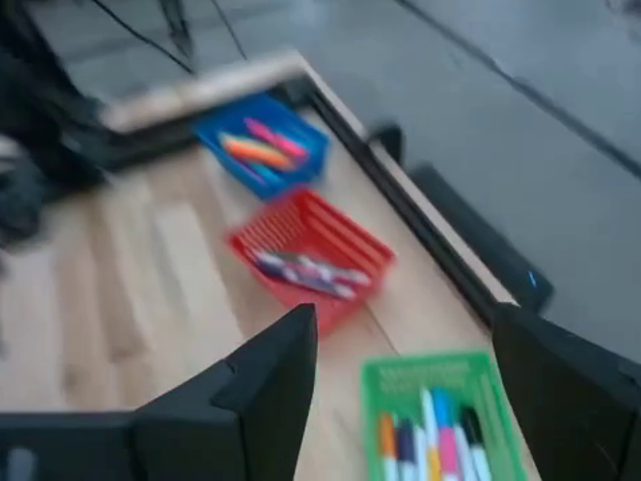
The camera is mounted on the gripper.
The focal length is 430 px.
The spot at pixel column 538, row 182 lies at roughly 1.701 meters from the camera.
The spot at pixel column 318, row 303 has a depth from the camera of 0.471 meters.
The distance of the spot at pixel column 171, row 333 from the spot at pixel column 538, row 182 is about 1.655 meters.
The spot at pixel column 287, row 290 appears at a camera distance of 0.485 meters.
The depth of the spot at pixel column 449, row 40 is 2.433 meters.
